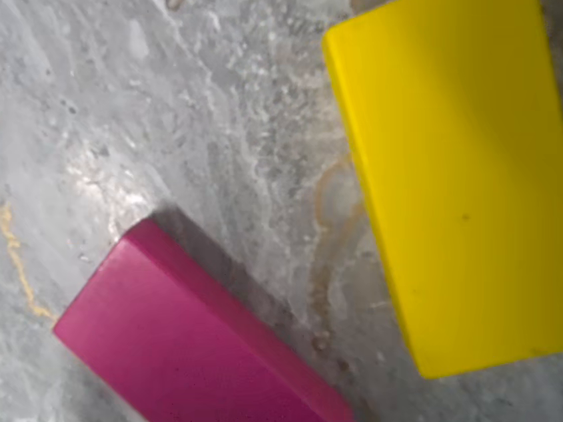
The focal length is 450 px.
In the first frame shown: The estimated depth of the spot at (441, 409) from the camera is 104 mm.
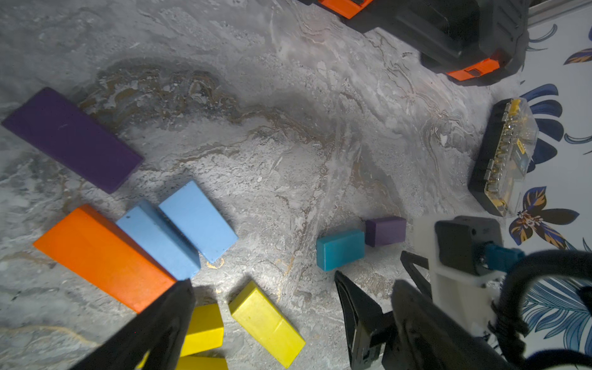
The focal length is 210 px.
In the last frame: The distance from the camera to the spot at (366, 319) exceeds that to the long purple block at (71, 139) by 74 mm.
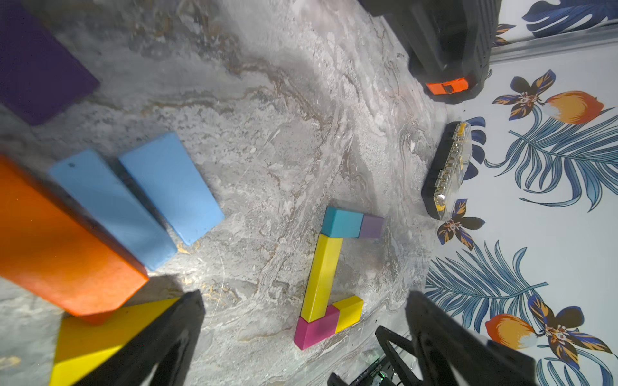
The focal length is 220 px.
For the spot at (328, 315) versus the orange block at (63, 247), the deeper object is the spot at (328, 315).
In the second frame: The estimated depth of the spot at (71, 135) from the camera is 122 mm.
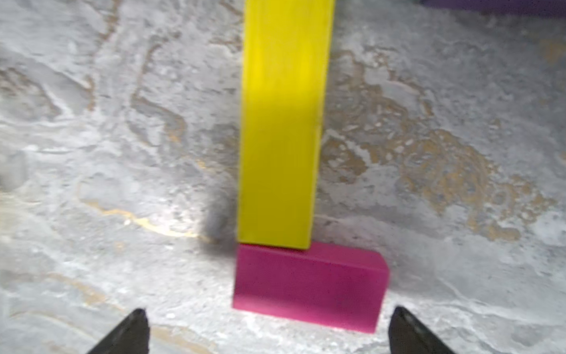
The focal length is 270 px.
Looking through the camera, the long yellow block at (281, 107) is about 95 mm away.
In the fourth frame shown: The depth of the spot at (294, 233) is 106 mm.
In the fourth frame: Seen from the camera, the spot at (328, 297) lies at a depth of 111 mm.
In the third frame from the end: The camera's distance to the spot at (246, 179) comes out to 192 mm.
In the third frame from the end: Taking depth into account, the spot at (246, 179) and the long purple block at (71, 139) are 115 mm apart.
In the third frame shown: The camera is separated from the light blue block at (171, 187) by 122 mm.
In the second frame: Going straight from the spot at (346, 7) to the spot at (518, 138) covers 411 mm.
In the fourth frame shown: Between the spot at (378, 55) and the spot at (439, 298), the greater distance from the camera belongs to the spot at (439, 298).
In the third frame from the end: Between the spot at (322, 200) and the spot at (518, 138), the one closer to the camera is the spot at (322, 200).
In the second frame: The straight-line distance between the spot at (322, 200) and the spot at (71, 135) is 204 mm.
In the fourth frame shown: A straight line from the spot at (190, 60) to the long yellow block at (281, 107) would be 44 mm long.
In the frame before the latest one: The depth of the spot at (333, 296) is 282 mm.
